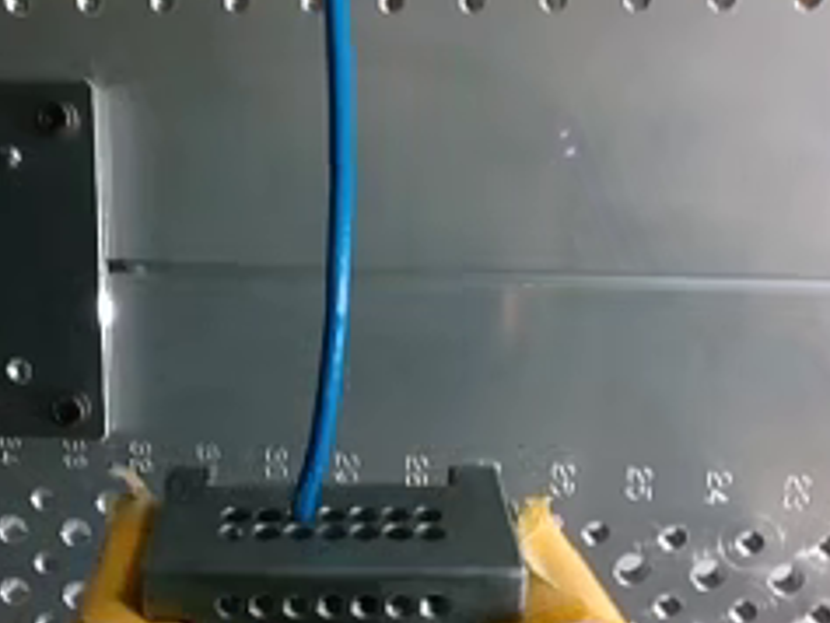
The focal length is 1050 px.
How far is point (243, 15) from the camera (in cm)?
27.5
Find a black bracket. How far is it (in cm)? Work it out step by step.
Position in the image: (12, 257)
Opposite edges: (8, 82), (8, 435)
Size in pixels = 435 - 82 = 353 px
Real size ≈ 9.8 cm
Depth = focal length · real size / size in pixels = 1050 · 9.8 / 353 = 29.2 cm
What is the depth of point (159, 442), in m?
0.304
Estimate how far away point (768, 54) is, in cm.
25.9
